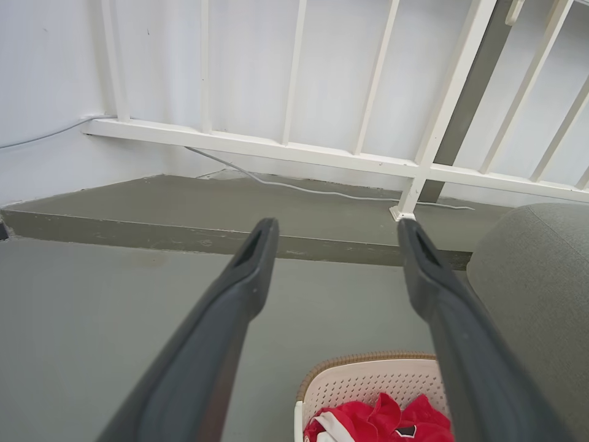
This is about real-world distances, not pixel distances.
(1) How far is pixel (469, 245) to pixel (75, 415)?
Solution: Around 946mm.
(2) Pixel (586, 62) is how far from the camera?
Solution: I'd estimate 762mm.
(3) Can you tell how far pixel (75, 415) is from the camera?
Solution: Maybe 473mm.
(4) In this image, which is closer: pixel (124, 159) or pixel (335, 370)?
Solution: Closer: pixel (335, 370)
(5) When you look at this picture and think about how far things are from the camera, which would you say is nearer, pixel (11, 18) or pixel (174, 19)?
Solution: Pixel (11, 18) is closest.
